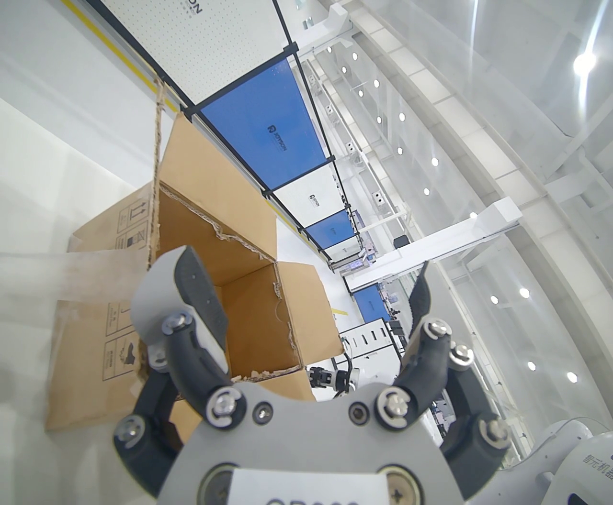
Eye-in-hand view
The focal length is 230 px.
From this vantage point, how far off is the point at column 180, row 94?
1.87 m
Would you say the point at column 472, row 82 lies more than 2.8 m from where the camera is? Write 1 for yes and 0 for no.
1
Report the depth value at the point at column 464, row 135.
4.84 m
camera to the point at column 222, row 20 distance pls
1.54 m
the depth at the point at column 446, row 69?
5.01 m
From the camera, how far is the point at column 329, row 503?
0.04 m
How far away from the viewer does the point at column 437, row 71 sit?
5.19 m
